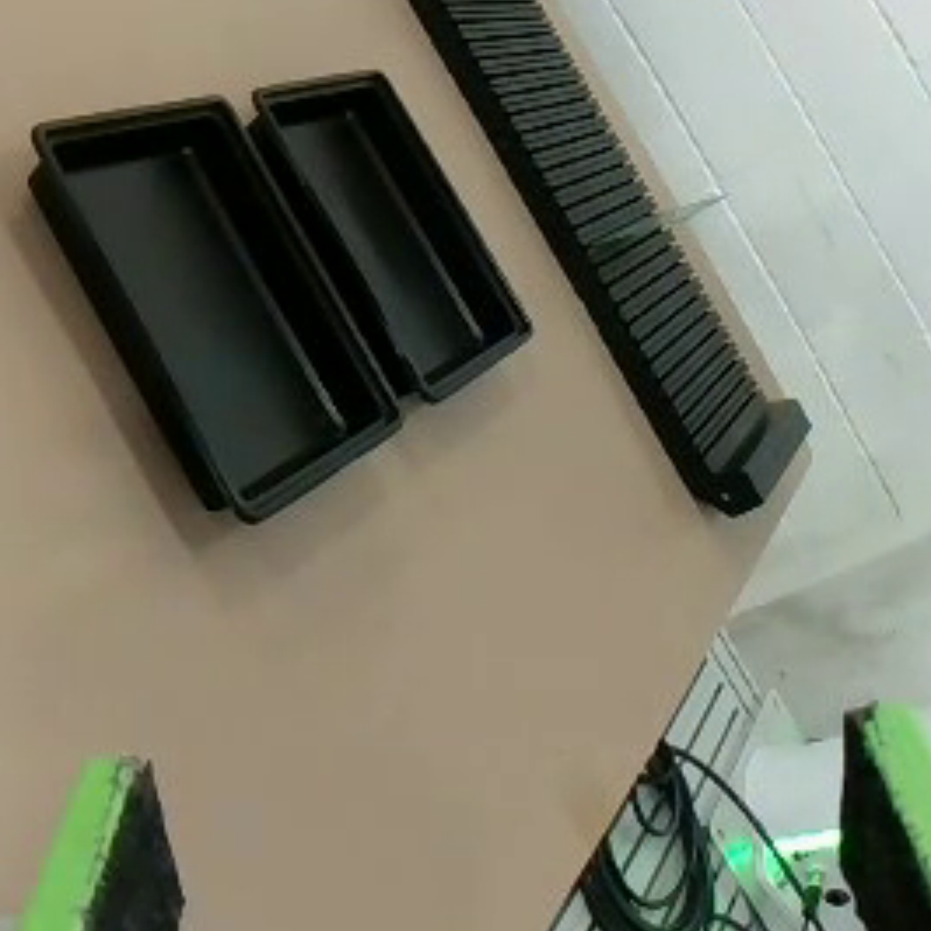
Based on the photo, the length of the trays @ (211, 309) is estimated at 191mm.
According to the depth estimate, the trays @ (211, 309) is 583mm from the camera.
